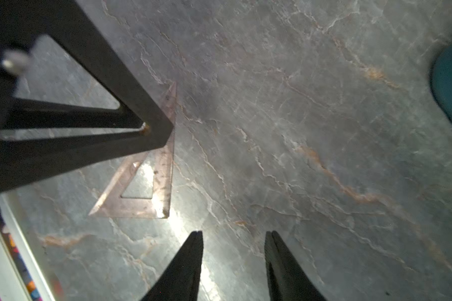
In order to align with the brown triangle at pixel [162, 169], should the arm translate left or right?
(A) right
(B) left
B
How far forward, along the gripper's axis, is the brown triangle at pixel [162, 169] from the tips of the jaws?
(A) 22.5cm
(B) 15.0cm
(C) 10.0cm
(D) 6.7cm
D
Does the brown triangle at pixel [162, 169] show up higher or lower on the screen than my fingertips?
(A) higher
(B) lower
A
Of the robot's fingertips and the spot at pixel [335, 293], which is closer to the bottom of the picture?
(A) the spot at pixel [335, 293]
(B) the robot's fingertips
A
